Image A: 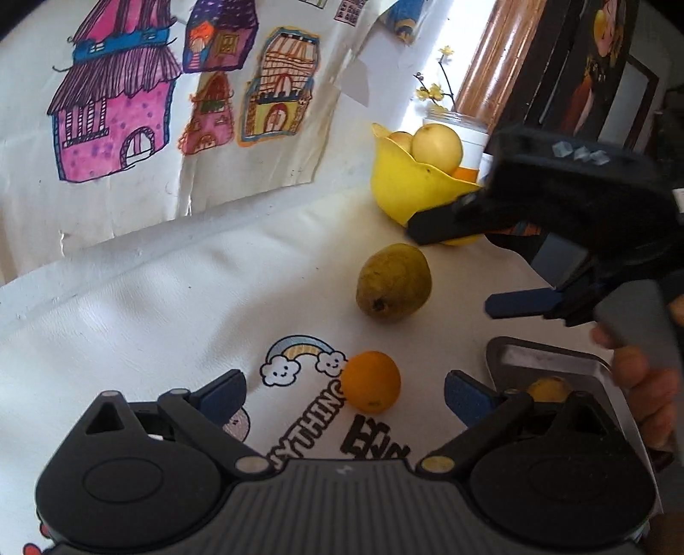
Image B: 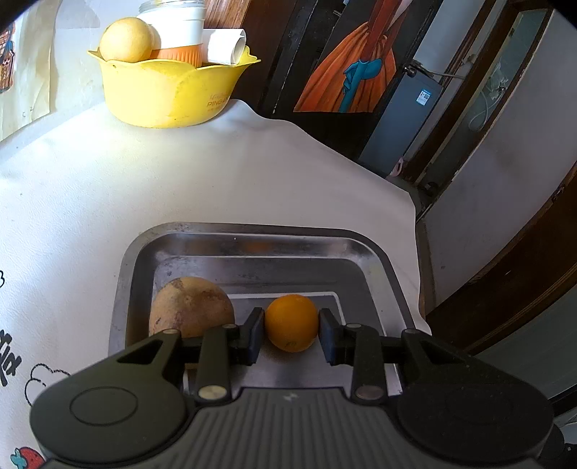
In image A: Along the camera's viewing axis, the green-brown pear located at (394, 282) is 0.210 m out.
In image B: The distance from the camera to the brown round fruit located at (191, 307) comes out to 0.120 m.
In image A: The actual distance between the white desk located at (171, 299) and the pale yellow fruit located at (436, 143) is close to 0.269 m.
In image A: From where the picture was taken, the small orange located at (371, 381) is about 0.159 m away.
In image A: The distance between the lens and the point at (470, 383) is 0.117 m.
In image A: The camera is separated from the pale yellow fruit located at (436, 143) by 0.276 m.
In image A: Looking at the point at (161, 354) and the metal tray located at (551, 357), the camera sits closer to the point at (161, 354).
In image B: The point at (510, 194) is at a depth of 0.743 m.
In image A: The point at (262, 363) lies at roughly 0.176 m from the camera.
